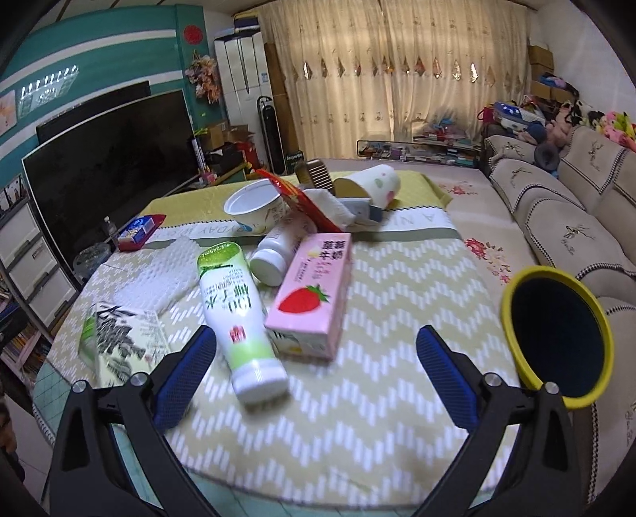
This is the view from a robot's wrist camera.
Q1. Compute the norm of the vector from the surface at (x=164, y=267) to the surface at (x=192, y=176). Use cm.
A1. 201.7 centimeters

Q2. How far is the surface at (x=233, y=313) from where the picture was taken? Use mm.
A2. 173 millimeters

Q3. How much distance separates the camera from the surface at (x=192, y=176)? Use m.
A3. 1.911 meters

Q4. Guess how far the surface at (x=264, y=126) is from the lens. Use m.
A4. 2.155 meters

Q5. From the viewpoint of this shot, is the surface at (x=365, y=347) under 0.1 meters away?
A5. no

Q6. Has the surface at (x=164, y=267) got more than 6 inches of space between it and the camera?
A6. yes

